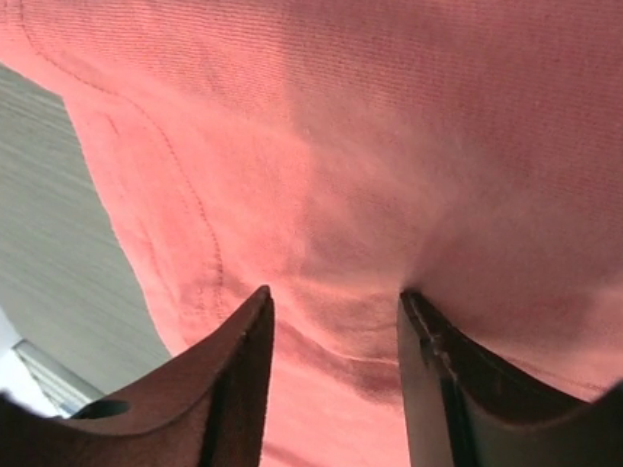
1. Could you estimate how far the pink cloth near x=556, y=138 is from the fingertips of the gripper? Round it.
8 centimeters in a straight line.
